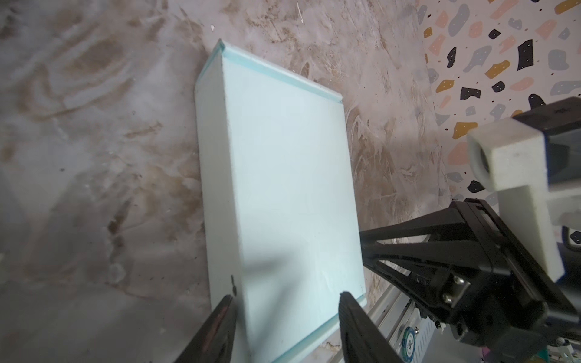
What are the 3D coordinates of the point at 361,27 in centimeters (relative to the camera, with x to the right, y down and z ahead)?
(10.9, -22.2, 29.6)

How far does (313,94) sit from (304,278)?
0.375 feet

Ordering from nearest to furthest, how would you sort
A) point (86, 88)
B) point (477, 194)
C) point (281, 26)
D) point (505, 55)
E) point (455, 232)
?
point (86, 88), point (455, 232), point (281, 26), point (505, 55), point (477, 194)

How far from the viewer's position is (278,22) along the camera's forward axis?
7.26 inches

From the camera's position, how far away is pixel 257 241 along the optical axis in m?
0.100

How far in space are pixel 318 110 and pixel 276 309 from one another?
121mm

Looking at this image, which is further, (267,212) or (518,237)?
(518,237)

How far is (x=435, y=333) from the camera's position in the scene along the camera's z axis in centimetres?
36.0

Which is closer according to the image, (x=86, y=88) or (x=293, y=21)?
(x=86, y=88)

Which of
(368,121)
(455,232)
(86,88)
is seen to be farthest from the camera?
(368,121)

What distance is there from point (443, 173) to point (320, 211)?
1.815 feet

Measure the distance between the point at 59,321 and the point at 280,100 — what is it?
140 millimetres

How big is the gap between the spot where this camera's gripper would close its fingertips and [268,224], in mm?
37

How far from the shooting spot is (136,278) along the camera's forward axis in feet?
0.329

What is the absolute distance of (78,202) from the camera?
90 mm

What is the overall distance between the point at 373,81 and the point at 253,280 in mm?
318

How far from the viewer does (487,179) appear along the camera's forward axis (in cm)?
11.6

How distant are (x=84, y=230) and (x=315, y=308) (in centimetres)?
12.0

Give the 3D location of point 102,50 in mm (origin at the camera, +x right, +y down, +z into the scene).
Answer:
(-91, -65, 101)

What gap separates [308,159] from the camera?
0.132 meters

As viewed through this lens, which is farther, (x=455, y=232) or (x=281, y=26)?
(x=281, y=26)

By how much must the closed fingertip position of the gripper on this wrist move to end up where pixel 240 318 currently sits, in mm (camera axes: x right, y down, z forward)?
(-21, 4, 0)

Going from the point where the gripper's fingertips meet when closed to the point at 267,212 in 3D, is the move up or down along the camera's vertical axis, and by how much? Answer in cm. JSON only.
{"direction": "up", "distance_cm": 4.0}

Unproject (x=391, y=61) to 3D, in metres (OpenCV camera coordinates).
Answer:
(0.185, -0.213, 0.360)

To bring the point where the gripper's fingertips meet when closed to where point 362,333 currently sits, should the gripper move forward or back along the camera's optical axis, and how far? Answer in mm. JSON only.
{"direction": "back", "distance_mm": 25}

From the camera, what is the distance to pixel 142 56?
0.367 ft

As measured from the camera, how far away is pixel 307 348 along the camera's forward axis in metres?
0.110
